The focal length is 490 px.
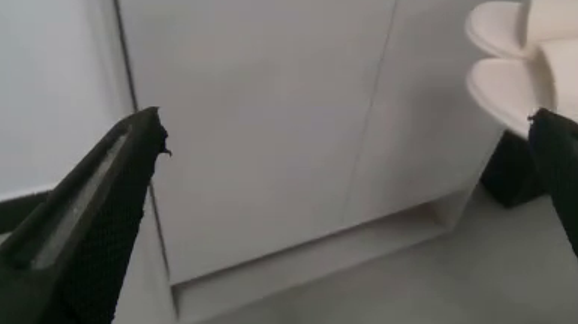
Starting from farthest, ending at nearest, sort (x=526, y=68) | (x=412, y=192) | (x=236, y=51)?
(x=412, y=192) → (x=236, y=51) → (x=526, y=68)

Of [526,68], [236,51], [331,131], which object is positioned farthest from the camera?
[331,131]

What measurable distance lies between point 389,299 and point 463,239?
18.5 centimetres

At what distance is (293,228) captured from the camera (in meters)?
0.636

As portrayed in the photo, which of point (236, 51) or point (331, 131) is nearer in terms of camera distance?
point (236, 51)

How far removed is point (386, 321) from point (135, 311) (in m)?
0.370

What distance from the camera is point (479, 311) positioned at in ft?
2.557

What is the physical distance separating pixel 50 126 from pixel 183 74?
378mm

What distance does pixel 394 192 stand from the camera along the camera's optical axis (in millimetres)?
667

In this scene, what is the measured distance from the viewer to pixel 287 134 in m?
0.483

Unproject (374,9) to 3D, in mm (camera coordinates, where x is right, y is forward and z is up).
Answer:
(73, 415, 132)

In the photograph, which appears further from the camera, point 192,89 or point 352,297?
point 352,297

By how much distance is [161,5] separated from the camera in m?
0.322

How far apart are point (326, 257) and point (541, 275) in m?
0.379

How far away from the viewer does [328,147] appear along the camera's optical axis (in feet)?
1.754

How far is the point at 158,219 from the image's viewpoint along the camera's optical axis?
1.606ft

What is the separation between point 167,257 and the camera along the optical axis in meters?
0.541

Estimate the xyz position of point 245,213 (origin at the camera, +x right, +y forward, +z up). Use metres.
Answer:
(-0.050, 0.553, -0.058)

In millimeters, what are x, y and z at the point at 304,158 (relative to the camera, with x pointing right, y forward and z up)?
(15, 528, 4)

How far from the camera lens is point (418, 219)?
0.851 m

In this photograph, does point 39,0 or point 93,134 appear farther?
point 93,134

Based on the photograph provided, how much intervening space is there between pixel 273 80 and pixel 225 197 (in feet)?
0.497

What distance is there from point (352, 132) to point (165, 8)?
26.5 centimetres
